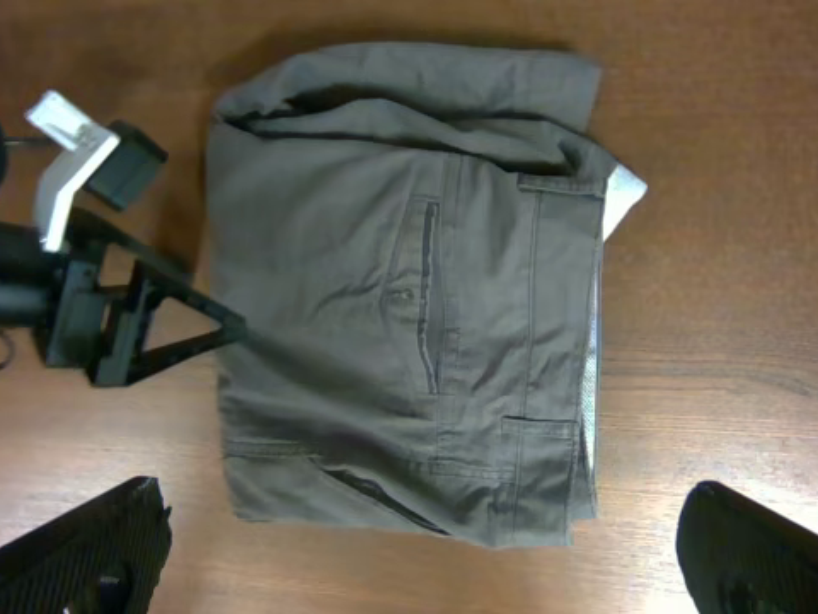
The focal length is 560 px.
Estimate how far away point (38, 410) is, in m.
0.453
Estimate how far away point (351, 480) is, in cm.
38.9
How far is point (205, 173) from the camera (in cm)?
40.7
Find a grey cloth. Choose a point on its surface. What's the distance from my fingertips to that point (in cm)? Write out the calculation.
Where the fingertips would meet: at (421, 508), depth ~ 9.5 cm
Grey cloth: at (406, 169), depth ~ 36.1 cm
Ahead = object depth - fingertip depth = 36.1 - 9.5 = 26.6 cm
Right of the fingertips ~ -1.0 cm
Down from the fingertips ~ -12.3 cm
Straight-line distance = sqrt(ahead**2 + right**2 + down**2) = sqrt(26.6**2 + (-1.0)**2 + (-12.3)**2) = 29.3 cm
